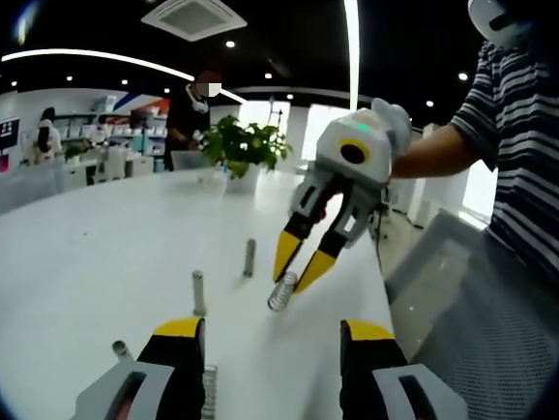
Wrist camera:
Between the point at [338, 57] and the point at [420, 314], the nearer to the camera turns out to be the point at [420, 314].
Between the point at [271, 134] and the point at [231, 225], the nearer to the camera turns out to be the point at [231, 225].
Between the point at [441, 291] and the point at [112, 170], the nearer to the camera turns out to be the point at [441, 291].
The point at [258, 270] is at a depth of 313 mm.
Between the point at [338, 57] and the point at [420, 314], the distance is 3995 mm.
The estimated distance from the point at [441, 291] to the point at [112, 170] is 2969 mm.
